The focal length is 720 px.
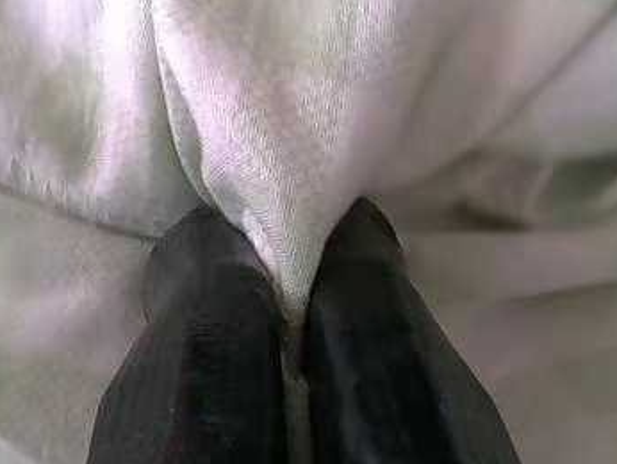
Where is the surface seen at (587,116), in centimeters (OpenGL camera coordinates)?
(3.6, 1.5, -10.0)

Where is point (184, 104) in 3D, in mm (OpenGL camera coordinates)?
(-13, 14, -75)

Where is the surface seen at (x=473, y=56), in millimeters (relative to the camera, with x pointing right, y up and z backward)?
(20, 22, -90)

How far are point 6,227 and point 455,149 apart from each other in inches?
2.28

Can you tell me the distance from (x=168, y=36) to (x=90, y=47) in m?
0.014

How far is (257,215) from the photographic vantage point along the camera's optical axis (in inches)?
2.85

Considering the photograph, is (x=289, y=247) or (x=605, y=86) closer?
(x=289, y=247)

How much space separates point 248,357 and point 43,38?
4.6 cm

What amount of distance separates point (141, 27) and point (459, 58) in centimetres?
3.8

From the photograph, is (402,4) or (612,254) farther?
(612,254)

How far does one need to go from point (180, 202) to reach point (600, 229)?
0.197ft

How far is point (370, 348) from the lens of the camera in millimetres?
65

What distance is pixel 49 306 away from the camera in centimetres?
8.7

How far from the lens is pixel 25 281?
0.088 meters

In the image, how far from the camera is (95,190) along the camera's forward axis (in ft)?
0.285

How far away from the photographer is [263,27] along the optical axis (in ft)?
0.245

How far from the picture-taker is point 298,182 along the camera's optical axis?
7.4 centimetres

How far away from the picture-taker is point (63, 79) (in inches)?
3.33

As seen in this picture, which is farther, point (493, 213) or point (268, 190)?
point (493, 213)

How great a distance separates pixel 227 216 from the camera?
0.075 m

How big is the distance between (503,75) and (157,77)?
0.044 meters
